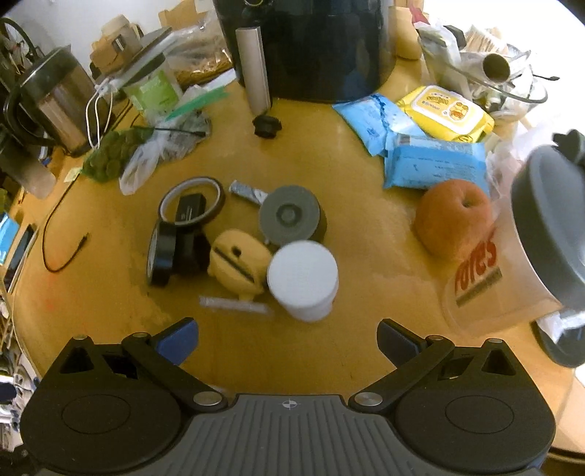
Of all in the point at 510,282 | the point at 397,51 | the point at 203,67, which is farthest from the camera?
the point at 203,67

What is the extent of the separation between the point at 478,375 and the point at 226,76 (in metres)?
0.57

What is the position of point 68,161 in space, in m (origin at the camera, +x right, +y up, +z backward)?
(-0.538, 0.226, -0.475)

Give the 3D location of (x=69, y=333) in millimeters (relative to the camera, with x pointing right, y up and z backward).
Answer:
(-316, -112, -286)

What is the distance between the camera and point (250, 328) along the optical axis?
0.833ft

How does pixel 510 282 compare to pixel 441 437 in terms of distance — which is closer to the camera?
pixel 441 437

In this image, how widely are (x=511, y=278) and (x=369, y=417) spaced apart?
125mm

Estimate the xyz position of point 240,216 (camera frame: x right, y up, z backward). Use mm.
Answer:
(-56, 43, -307)

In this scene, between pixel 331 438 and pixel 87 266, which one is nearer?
pixel 331 438

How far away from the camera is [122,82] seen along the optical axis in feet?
1.01

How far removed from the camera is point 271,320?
25.3 cm

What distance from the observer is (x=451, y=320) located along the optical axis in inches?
8.32

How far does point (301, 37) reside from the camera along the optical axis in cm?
26.8

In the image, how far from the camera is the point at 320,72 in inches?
12.42

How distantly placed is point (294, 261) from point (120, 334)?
23.6 centimetres

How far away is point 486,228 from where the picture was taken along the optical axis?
19.1 centimetres

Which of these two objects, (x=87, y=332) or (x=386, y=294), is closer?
(x=386, y=294)

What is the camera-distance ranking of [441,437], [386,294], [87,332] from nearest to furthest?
[441,437], [386,294], [87,332]

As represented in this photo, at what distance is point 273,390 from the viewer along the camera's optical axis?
0.744 ft

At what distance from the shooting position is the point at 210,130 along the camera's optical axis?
0.38 m

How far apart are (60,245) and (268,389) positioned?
430 millimetres

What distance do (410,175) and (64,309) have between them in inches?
19.63

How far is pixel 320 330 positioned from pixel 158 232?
0.18 meters
